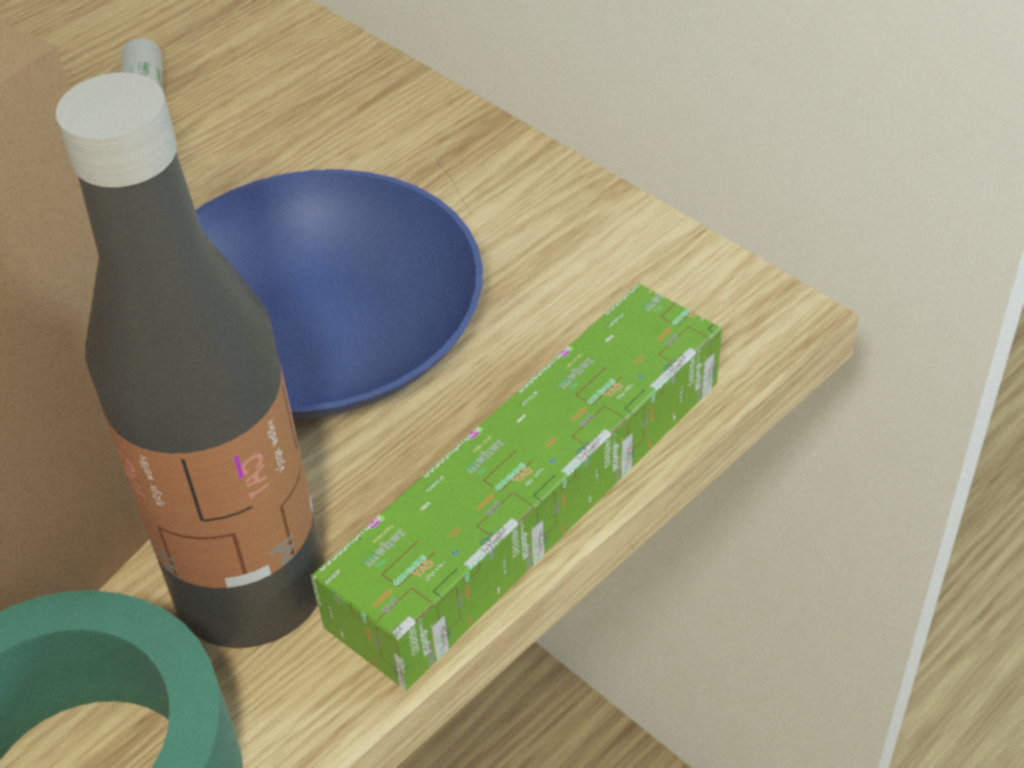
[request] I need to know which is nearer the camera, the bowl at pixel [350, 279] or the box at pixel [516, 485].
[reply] the box
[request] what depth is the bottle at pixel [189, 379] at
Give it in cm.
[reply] 47.0 centimeters
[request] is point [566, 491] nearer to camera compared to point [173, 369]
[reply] nope
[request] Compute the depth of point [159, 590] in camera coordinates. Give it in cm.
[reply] 59.5 centimeters
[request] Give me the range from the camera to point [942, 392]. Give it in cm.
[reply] 88.1 centimeters
